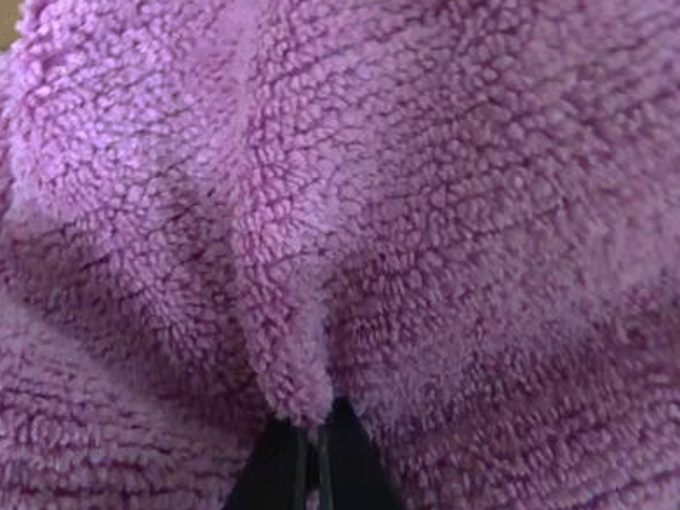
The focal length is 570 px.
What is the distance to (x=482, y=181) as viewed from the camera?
9.6 cm

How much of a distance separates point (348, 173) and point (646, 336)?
0.059m

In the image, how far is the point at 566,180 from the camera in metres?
0.096

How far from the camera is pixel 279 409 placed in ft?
0.303

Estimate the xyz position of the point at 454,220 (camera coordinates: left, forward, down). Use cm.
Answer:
(-1.9, 9.8, -0.6)

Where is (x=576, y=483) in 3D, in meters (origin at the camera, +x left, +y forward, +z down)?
(-0.039, 0.096, 0.037)

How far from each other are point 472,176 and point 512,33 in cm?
2.4

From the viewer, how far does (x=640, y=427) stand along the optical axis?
97 millimetres

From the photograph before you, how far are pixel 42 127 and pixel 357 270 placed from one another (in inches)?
2.50

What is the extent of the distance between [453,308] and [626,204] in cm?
3.4

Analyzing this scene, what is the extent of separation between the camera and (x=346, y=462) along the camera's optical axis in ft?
0.236

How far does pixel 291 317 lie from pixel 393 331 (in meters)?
0.018

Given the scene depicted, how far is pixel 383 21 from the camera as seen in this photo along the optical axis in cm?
9.2

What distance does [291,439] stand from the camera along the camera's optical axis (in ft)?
0.259

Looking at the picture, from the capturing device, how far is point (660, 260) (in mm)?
101

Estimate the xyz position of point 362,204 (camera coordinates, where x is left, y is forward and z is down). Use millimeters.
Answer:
(-4, 96, -9)

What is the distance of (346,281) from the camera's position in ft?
0.322
